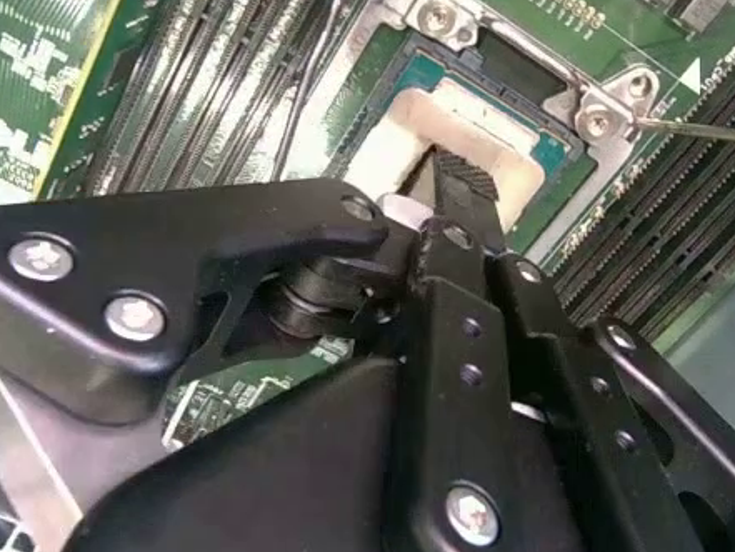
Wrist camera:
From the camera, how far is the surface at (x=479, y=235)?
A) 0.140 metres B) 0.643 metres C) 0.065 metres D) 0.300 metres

A

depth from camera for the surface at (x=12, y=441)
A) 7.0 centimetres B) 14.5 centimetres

A

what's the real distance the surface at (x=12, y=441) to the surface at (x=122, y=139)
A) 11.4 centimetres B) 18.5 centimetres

A

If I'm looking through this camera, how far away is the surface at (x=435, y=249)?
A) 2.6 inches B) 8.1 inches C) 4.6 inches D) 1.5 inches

C

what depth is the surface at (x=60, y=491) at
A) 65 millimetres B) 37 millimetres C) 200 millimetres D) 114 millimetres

A

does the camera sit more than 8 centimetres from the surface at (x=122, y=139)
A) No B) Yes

B

